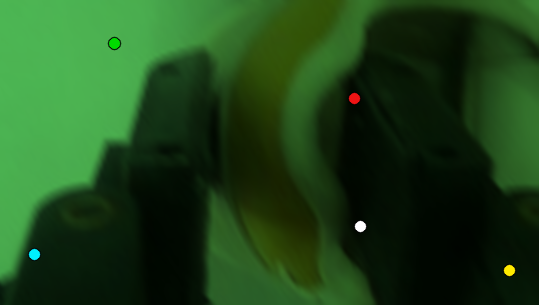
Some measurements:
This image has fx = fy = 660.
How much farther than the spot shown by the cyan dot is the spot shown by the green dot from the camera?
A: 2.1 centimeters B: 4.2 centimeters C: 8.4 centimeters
C
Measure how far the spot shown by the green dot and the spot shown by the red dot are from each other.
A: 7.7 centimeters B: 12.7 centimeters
A
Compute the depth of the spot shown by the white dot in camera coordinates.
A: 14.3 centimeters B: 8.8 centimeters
B
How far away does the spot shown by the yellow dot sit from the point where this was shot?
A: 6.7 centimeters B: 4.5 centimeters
A
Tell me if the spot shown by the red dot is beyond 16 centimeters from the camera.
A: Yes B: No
B
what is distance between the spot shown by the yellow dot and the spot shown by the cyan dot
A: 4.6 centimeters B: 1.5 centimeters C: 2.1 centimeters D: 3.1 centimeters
A
